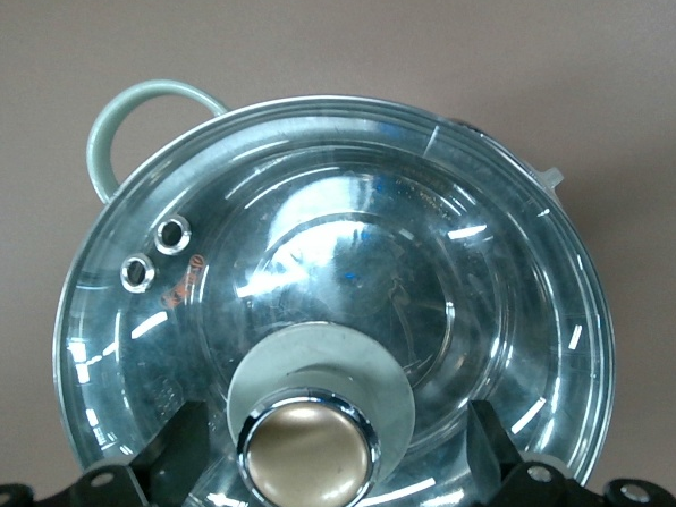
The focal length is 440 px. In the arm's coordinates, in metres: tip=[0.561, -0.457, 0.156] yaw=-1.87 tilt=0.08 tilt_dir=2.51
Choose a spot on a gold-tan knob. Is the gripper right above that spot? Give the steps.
Gold-tan knob: at (307, 454)
Spot straight below the gripper: (338, 410)
Offset right in the picture ≈ -0.007 m
Offset up in the picture ≈ 0.003 m
Picture right, in the arm's axes = (cos(yaw), sin(yaw)) = (cos(-1.87), sin(-1.87)) = (-0.295, -0.956)
Picture up, in the arm's axes = (-sin(yaw), cos(yaw)) = (0.956, -0.295)
Move = offset right × picture right + offset up × picture up = -0.007 × (-0.295, -0.956) + 0.003 × (0.956, -0.295) = (0.005, 0.006) m
New position = tip + move = (0.561, -0.457) + (0.005, 0.006) = (0.566, -0.451) m
Distance to move = √(0.005² + 0.006²) = 0.008 m
Lined up (within 0.02 m)? 0.008 < 0.02, so yes
